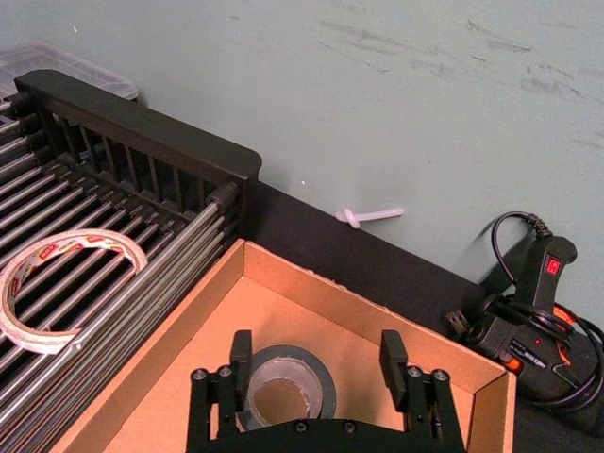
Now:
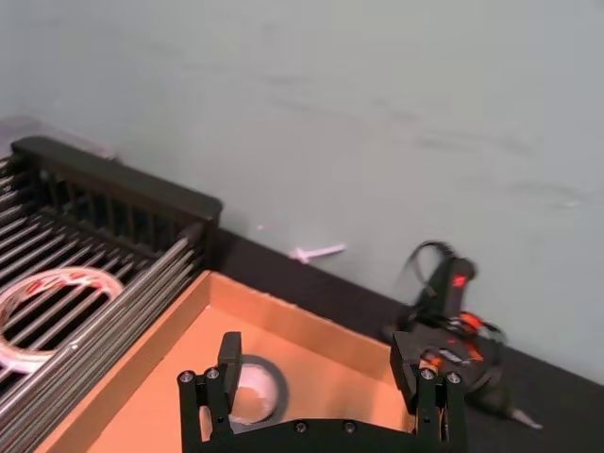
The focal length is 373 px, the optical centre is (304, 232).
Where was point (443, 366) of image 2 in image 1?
[521, 371]
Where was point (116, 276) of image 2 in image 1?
[137, 242]
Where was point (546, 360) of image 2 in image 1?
out of view
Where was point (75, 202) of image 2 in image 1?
[92, 150]
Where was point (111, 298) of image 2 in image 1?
[133, 267]
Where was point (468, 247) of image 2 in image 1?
[566, 223]
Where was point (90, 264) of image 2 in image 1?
[109, 225]
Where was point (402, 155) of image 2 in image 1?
[495, 100]
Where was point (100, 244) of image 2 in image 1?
[122, 200]
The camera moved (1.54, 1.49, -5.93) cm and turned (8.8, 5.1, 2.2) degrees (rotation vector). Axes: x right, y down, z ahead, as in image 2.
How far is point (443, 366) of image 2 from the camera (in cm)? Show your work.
Same point in image 1: (521, 371)
Lens distortion: small
Corrected for the turn = (521, 371) rotated by (-8.8, -5.1, -2.2) degrees = (498, 424)
Disparity in y = 424 - 366 = 58 px
Pixels from centre = 424 - 232 = 192 px
Depth = (focal length · move down - pixels from centre · move ahead) / disparity = (373 · 1.49 - 192 · (-5.93)) / 58 = (555.77 - (-1138.56)) / 58 = 1694.33 / 58 = 29.2 cm
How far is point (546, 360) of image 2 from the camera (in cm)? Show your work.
Same point in image 1: out of view, so can't triangulate
Depth by eye ≈ 36.9 cm
